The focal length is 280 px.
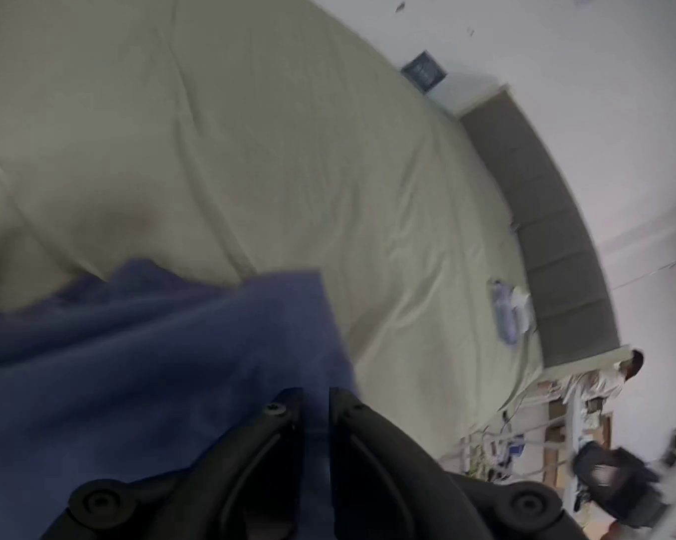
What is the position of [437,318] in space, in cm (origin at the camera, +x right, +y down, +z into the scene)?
(12.0, 5.8, 32.7)

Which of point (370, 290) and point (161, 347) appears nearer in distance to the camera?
point (161, 347)

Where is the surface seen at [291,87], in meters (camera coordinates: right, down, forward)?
(-0.049, -0.207, 0.276)

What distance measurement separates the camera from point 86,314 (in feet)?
0.31

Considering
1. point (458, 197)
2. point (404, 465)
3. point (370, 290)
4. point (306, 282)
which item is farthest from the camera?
point (458, 197)

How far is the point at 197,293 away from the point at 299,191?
0.419 ft

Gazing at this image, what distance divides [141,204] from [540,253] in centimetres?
103.1

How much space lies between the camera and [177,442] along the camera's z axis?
0.345 feet

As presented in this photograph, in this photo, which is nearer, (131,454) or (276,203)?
(131,454)

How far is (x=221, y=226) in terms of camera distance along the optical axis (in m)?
0.17

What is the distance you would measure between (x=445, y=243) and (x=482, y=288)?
14.3 cm

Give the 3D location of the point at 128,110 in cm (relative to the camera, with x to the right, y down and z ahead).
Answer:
(-14.2, -11.2, 14.0)

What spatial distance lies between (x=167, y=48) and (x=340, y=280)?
0.27 m

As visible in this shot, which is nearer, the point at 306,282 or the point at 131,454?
the point at 131,454

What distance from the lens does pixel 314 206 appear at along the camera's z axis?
0.24 metres

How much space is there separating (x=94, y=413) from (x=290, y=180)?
211 mm

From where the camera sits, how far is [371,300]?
251 mm

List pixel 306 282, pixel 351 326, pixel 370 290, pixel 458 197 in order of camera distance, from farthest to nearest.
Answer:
1. pixel 458 197
2. pixel 370 290
3. pixel 351 326
4. pixel 306 282

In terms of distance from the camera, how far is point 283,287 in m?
0.18

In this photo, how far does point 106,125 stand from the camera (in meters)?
0.13

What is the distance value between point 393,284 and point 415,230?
0.10 m

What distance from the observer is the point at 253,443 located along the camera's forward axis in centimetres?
6.8

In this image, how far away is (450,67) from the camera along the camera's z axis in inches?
37.98
